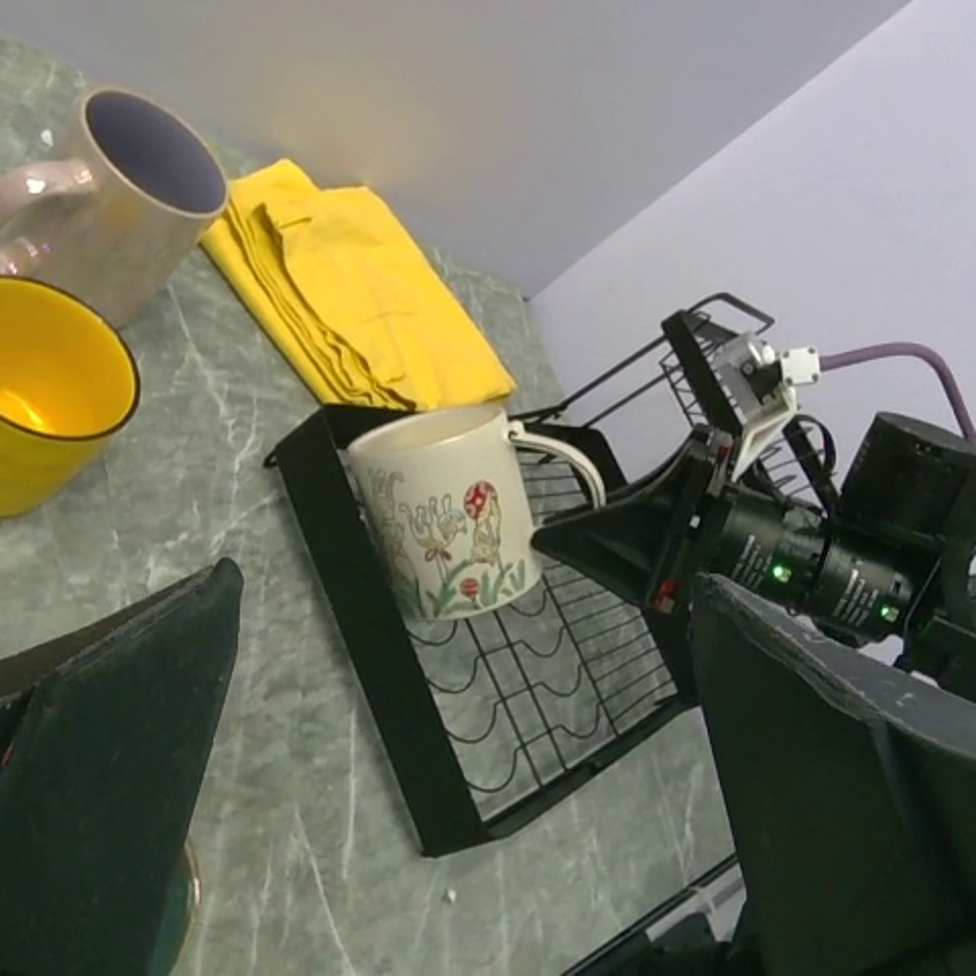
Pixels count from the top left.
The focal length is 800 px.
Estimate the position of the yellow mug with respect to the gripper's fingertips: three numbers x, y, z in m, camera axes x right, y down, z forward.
(-0.241, -0.075, 0.258)
